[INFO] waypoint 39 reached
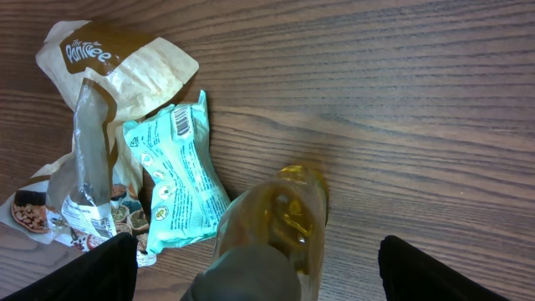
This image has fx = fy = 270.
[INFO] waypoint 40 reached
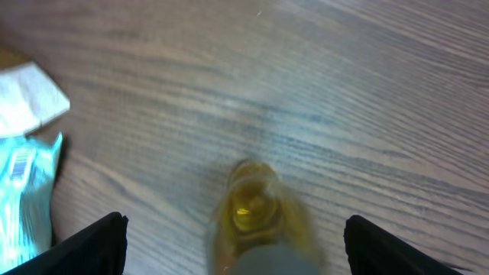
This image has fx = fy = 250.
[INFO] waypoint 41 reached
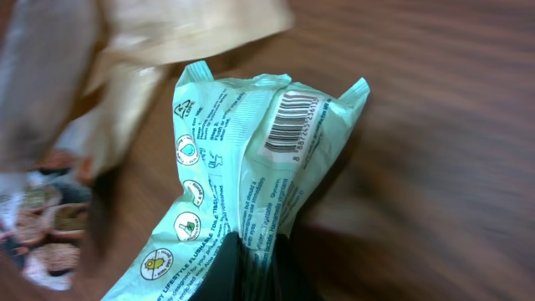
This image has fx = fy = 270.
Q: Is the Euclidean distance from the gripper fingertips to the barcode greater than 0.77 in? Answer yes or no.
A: yes
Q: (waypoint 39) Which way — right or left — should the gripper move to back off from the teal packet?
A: right
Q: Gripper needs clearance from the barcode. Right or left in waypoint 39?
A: right
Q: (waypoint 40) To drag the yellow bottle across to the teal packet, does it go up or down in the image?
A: up
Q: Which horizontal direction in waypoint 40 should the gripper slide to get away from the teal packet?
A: right
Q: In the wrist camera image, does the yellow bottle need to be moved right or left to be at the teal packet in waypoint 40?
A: left
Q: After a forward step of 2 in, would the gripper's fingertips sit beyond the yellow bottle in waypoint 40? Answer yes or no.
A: no
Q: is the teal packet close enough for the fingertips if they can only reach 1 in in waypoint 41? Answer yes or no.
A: no
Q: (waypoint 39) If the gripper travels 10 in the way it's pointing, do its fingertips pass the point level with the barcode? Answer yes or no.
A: yes
